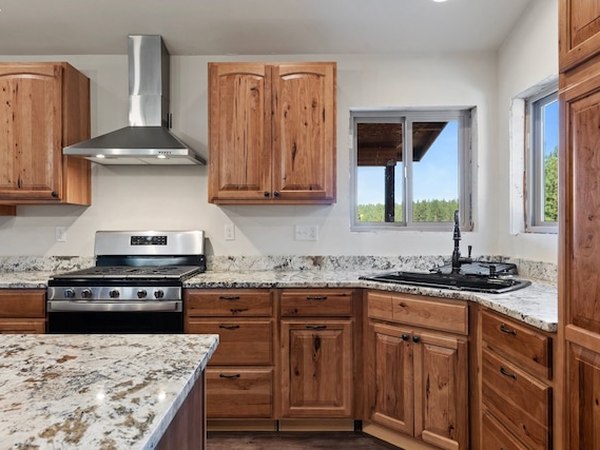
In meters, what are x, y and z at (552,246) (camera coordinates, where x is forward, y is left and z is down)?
(2.23, -1.38, 0.12)

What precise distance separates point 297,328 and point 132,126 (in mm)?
1720

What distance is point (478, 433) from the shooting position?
1.89 m

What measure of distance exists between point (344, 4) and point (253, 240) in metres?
1.65

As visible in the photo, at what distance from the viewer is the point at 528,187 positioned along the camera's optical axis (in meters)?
2.60

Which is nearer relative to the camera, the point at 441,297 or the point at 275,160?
the point at 441,297

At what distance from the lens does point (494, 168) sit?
284 cm

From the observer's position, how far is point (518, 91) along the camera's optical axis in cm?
254

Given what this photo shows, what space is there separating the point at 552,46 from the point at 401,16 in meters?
0.89

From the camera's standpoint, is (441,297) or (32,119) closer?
(441,297)

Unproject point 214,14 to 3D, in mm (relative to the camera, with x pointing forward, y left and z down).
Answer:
(2508, 542, -1335)

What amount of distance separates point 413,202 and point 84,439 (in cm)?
271

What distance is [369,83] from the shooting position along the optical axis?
287cm

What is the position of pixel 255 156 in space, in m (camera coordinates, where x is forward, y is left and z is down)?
(2.51, 0.28, -0.43)

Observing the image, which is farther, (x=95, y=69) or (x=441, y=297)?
(x=95, y=69)

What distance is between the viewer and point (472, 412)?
1.93 m

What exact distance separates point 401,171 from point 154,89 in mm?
1848

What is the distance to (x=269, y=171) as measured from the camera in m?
2.51

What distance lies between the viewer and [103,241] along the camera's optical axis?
2795 mm

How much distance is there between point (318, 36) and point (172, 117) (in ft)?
3.87

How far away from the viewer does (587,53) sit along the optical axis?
1251 millimetres
